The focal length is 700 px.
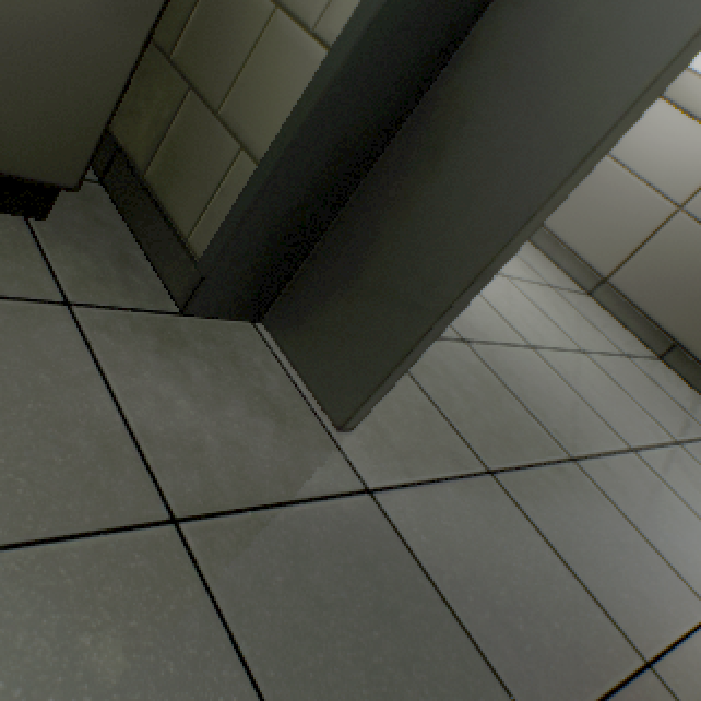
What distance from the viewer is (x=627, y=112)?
122 centimetres

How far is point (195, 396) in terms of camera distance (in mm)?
1316

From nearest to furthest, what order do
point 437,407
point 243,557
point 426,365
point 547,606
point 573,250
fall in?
point 243,557 < point 547,606 < point 437,407 < point 426,365 < point 573,250

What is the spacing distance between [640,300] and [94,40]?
356 cm

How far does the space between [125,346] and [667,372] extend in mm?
3282

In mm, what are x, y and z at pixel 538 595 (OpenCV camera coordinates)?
(368, 506, 1559)

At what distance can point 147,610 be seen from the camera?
2.97ft

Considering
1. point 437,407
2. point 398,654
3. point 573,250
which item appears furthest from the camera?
point 573,250

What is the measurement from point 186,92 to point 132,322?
22.4 inches

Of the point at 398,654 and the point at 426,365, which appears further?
the point at 426,365

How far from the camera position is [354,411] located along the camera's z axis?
152cm

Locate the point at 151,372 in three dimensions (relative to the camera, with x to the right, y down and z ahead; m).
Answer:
(-0.38, 0.04, 1.28)

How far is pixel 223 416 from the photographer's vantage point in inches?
52.3

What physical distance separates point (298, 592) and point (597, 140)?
2.89 ft

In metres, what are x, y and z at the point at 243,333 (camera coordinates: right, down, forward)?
(-0.26, -0.04, 1.61)

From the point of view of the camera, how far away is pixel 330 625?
3.64 feet

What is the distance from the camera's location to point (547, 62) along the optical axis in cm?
130

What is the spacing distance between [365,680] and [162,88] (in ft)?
4.35

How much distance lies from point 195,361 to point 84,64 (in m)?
0.60

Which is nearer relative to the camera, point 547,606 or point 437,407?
point 547,606

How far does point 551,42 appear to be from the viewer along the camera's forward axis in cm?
130

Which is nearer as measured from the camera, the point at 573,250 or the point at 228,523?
the point at 228,523

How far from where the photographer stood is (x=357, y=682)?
1.06 metres
